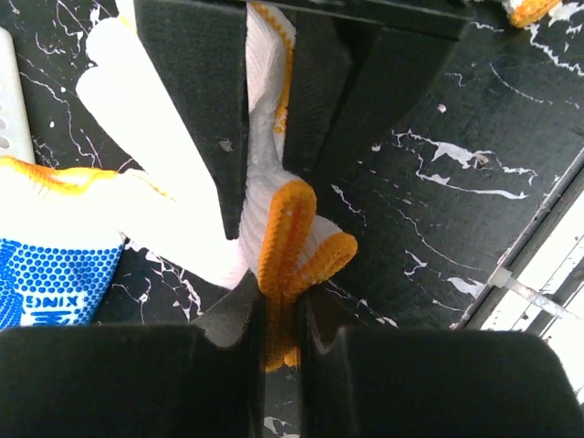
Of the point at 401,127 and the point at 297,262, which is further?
the point at 401,127

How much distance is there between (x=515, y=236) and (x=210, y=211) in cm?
14.0

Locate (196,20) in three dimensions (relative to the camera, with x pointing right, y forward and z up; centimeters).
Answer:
(-1.7, 6.9, 3.9)

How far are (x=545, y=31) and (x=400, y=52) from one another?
0.345ft

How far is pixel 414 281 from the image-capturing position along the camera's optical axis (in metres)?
0.158

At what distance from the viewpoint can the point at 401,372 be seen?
0.031 meters

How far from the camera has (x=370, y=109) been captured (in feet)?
0.299

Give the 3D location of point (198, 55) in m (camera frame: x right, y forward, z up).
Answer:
(-0.018, 0.074, 0.035)

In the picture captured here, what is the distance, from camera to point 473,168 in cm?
15.0

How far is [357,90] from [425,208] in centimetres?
8.7

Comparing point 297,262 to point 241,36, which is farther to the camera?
point 297,262

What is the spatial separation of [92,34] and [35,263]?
0.457 feet

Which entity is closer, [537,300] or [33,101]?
[537,300]

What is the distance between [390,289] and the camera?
163 mm

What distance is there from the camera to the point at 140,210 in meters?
0.202

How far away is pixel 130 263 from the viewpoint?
8.92 inches

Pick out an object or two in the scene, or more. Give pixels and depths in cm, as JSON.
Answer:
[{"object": "orange cuff", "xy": [287, 241], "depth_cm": 10.3}]

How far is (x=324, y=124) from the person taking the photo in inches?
3.88
